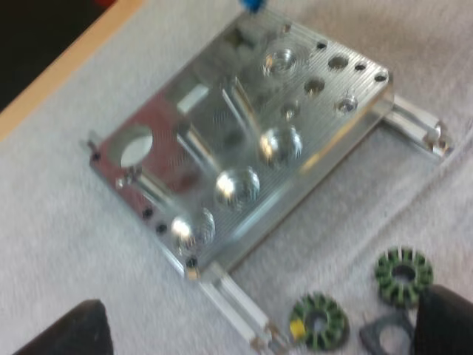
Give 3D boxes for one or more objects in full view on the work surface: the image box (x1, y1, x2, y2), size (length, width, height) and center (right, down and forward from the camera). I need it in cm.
silver metal plate: [91, 10, 393, 277], [23.9, 18.3, 9.9], [-0.3, -4.7, 42.2] cm

